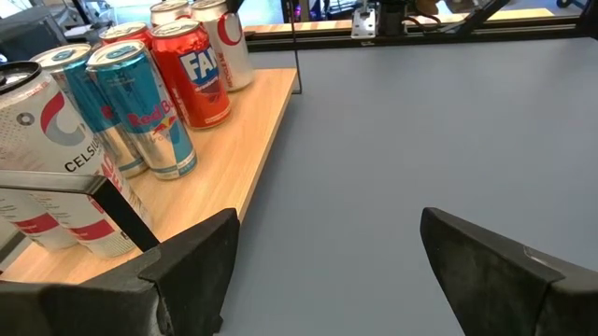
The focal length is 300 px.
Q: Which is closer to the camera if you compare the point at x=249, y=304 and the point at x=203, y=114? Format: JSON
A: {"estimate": "point at x=249, y=304"}
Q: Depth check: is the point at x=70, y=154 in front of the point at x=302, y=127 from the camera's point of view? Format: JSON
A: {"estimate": true}
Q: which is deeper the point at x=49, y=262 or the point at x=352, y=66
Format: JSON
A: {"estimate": "point at x=352, y=66"}
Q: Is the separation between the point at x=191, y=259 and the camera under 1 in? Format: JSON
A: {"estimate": false}
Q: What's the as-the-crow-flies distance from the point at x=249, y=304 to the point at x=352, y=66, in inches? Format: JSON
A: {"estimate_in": 21.0}
